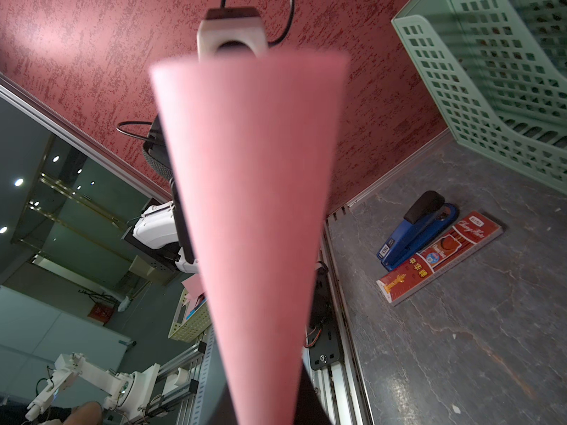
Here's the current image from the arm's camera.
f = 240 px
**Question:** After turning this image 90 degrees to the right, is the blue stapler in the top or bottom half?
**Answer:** Bottom

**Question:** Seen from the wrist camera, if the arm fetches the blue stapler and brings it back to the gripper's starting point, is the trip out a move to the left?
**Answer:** No

